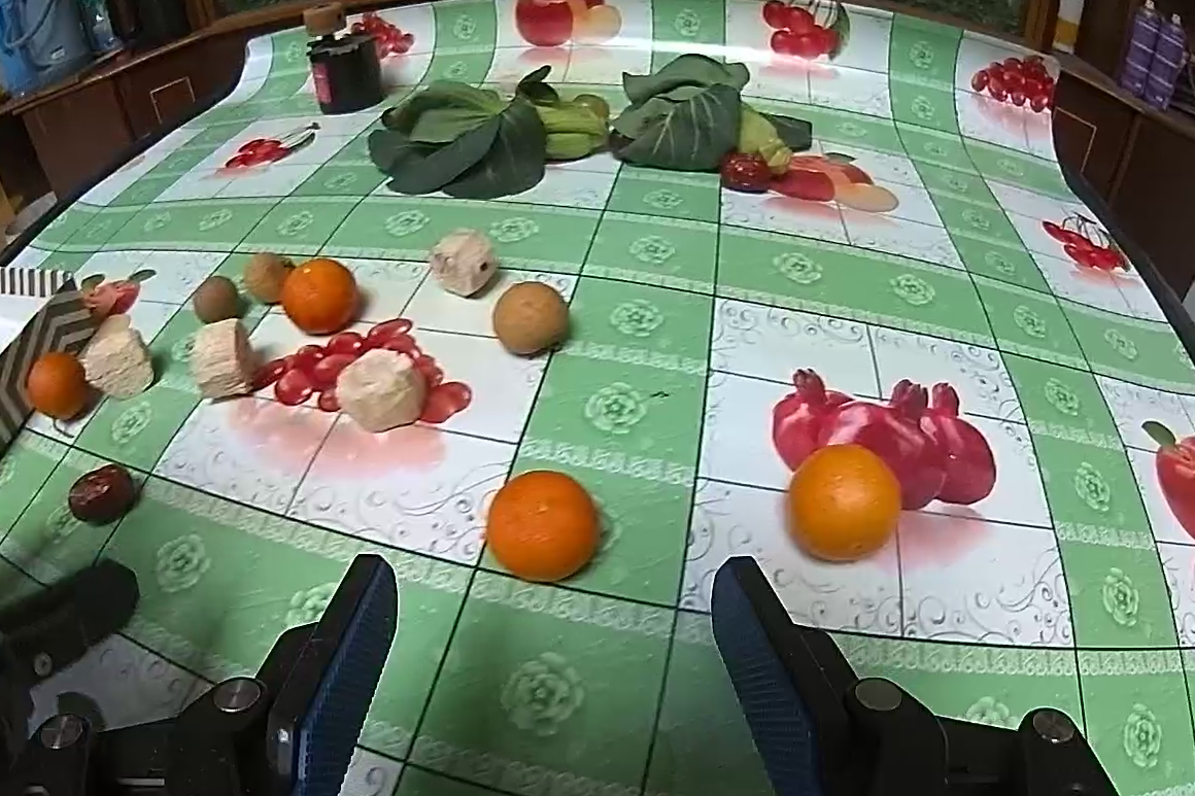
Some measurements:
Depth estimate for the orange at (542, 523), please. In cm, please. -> 16 cm
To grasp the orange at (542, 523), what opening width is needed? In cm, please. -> 3 cm
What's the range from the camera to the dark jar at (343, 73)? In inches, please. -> 17 in
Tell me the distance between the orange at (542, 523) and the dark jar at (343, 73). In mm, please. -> 426 mm
